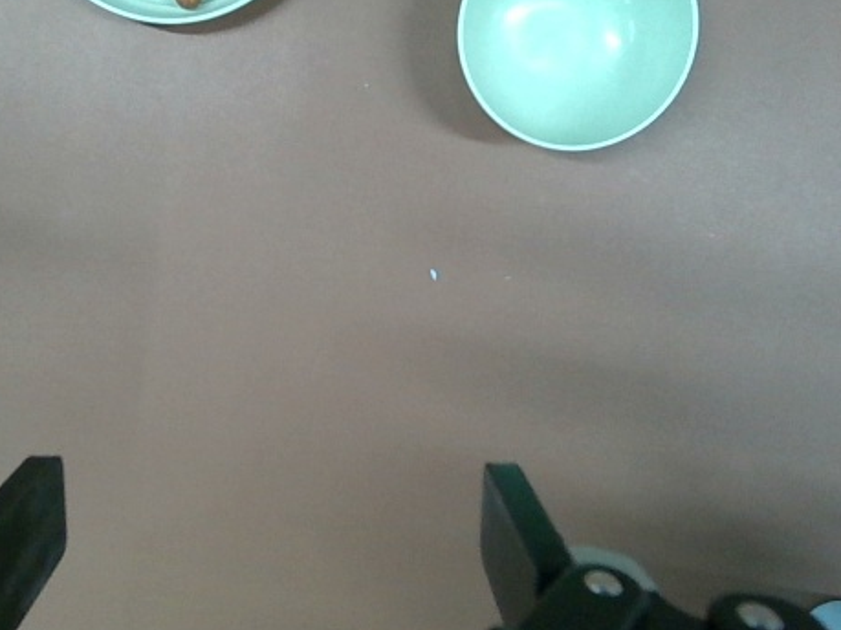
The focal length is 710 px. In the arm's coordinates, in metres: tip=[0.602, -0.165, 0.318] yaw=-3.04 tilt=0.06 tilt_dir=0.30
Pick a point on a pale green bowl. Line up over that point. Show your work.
Pale green bowl: at (579, 10)
Spot straight below the gripper: (332, 277)
Offset right in the image ≈ 0.159 m
Offset up in the image ≈ 0.170 m
Image right, in the arm's axes = (cos(yaw), sin(yaw)) = (cos(-3.04), sin(-3.04)) = (-0.995, -0.101)
Image up, in the arm's axes = (-sin(yaw), cos(yaw)) = (0.101, -0.995)
Move = offset right × image right + offset up × image up = 0.159 × (-0.995, -0.101) + 0.170 × (0.101, -0.995) = (-0.141, -0.185) m
Target = tip + move = (0.602, -0.165) + (-0.141, -0.185) = (0.461, -0.350) m
Distance to move = √((-0.141)² + (-0.185)²) = 0.233 m
Lined up before the move (within 0.02 m)? 0.233 ≥ 0.02, so no
